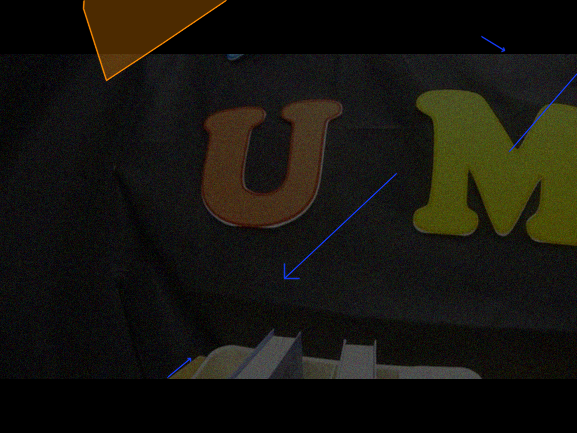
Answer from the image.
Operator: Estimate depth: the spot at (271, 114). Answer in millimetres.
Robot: 622
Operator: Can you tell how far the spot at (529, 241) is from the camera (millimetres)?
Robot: 414
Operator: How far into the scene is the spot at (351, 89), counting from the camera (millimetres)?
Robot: 568
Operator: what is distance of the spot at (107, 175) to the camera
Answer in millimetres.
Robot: 723
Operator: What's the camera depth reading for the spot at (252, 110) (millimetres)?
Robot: 636
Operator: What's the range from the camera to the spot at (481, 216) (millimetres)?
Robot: 457
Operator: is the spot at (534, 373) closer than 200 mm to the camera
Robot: no
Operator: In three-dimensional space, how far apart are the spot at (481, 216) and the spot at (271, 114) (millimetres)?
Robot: 467
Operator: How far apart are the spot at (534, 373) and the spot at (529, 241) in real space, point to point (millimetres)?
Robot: 311
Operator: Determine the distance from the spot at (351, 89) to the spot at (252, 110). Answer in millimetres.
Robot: 210
